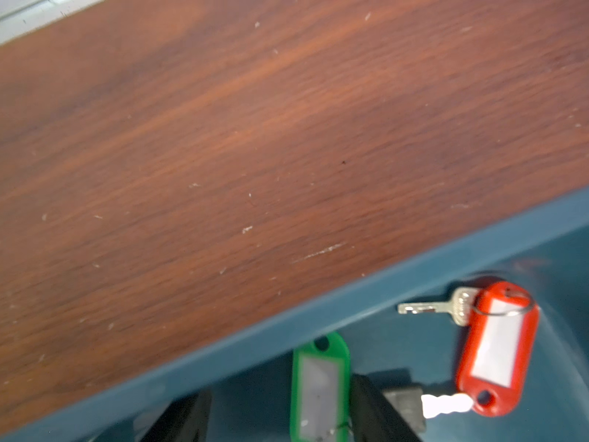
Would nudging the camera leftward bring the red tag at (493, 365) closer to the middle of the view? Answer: no
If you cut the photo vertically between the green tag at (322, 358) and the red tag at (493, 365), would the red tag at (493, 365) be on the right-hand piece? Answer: yes
